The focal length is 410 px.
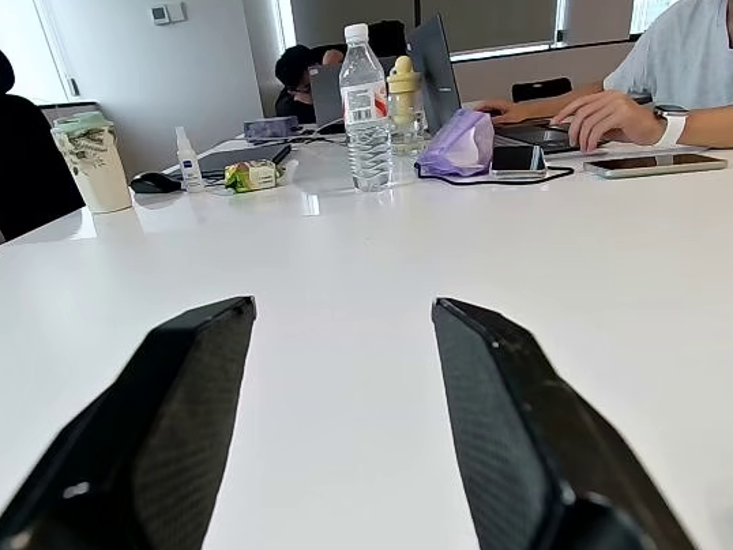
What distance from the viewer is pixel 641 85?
3.585 ft

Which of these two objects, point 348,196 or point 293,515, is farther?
point 348,196

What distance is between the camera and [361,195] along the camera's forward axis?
0.66 meters

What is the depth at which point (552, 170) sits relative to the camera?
2.155 feet

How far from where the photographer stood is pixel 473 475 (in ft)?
0.24

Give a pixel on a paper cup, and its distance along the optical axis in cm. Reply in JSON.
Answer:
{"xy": [96, 161], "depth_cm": 65.7}

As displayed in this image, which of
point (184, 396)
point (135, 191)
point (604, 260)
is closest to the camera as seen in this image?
point (184, 396)

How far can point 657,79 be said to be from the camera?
3.408 ft

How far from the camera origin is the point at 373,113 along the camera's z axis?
604 mm

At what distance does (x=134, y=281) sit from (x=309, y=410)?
30.3cm

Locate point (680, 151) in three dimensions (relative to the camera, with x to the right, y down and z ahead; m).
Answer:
(0.490, -0.192, 0.664)

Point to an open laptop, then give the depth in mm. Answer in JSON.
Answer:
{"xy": [435, 71], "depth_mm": 812}

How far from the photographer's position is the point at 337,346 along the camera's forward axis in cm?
28.2

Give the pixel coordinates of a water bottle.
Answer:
[365, 110]

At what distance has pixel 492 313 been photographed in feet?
0.27

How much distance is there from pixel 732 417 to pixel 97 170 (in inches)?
31.46

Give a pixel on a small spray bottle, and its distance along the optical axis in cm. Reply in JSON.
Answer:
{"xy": [191, 161], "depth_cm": 76.5}

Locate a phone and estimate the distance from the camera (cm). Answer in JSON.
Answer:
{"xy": [653, 164], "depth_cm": 60.6}

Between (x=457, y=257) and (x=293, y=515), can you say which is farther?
(x=457, y=257)

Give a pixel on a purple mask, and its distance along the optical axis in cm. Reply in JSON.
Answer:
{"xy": [461, 146], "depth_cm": 66.8}

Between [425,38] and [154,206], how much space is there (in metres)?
0.60

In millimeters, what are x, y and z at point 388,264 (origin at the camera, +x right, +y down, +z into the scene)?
(22, -10, 399)

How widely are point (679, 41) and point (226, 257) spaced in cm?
113.0
